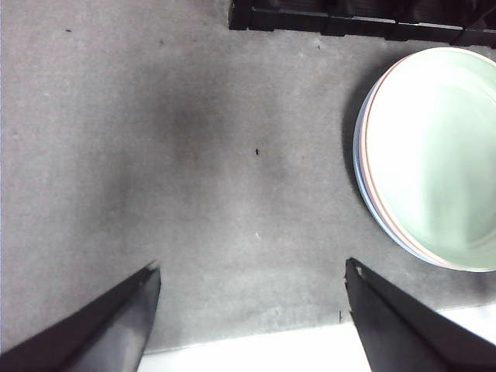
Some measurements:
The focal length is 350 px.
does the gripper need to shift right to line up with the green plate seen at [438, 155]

Yes.

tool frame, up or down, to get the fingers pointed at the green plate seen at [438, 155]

It's down in the gripper's frame.

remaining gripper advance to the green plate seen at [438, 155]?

I'd say 226 mm.

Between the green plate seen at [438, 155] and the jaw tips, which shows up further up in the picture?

The green plate seen at [438, 155] is further up in the picture.

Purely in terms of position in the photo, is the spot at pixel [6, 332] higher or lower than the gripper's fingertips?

The spot at pixel [6, 332] is lower in the photo.

